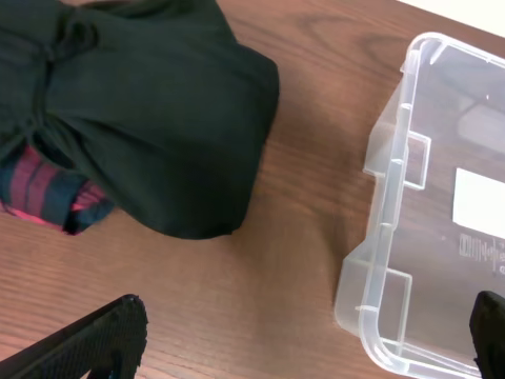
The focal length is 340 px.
Query: Pushing it toward the image centre, which direction does the dark garment at pixel [124, 83] go: left or right?
Result: right
Query: If the robot turned its wrist camera as little as possible so that the dark garment at pixel [124, 83] ended up dead centre, would it turn left or right?
Result: left
Query: Does the part of the container at pixel [501, 162] fall inside the right half of the frame?
Result: yes
Query: Which edge of the photo, right or left, is the container at pixel [501, 162] farther from?
Result: left
